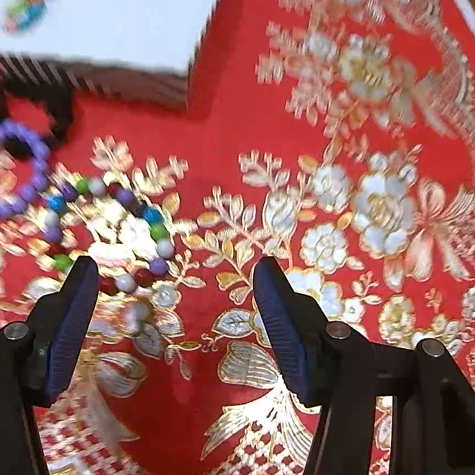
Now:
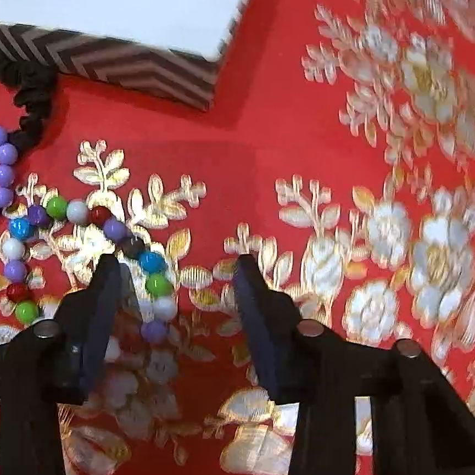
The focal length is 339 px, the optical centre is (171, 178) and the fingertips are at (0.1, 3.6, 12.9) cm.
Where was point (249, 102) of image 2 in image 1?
[216, 101]
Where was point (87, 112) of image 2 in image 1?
[98, 117]
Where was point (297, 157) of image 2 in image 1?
[254, 137]
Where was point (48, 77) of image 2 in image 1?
[67, 94]
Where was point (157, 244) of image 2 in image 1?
[156, 205]
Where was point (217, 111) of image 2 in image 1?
[192, 109]
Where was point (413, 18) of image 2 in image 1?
[353, 22]
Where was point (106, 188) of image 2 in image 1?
[116, 169]
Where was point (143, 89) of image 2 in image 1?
[137, 98]
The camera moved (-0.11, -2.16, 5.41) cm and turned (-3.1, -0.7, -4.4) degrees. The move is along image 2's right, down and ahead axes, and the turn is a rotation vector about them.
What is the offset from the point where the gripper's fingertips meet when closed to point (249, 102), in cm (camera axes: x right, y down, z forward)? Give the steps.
Match in image 1: (216, 101)
Lens distortion: small
Without the rotation = (216, 101) rotated by (3.1, 0.7, 4.4) degrees = (227, 85)
Disparity in x = 227 - 249 = -22 px
Pixels from centre = 227 - 171 = 56 px
Depth = (focal length × move right - pixels from centre × move ahead) / disparity = (339 × (-0.11) - 56 × 5.41) / (-22) = (-37.29 - 302.96) / (-22) = -340.25 / (-22) = 15.5 cm
Right of the camera ≈ 3.7 cm
Down from the camera ≈ -3.6 cm
From the fingertips = (right, down, depth) - fingertips = (3.7, -3.6, 15.5) - (0.1, 3.6, 12.9) = (3.6, -7.2, 2.6) cm
If I closed now, would that point be between the fingertips? no
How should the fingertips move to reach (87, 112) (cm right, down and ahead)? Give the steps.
Match in image 1: (98, 117)
Lens distortion: small
Without the rotation = (98, 117) rotated by (3.1, 0.7, 4.4) degrees = (107, 93)
Disparity in x = 107 - 87 = 20 px
Pixels from centre = 107 - 171 = -64 px
Depth = (focal length × move right - pixels from centre × move ahead) / disparity = (339 × (-0.11) - (-64) × 5.41) / 20 = (-37.29 - (-346.24)) / 20 = 308.95 / 20 = 15.4 cm
Right of the camera = (x - centre x) × depth / focal length = (87 - 171) × 15.4 / 339 = -3.8 cm
Down from the camera = (y - centre y) × depth / focal length = (112 - 178) × 15.4 / 339 = -3.0 cm
From the fingertips = (right, down, depth) - fingertips = (-3.8, -3.0, 15.4) - (0.1, 3.6, 12.9) = (-3.9, -6.6, 2.5) cm
If I closed now, would that point be between the fingertips? no
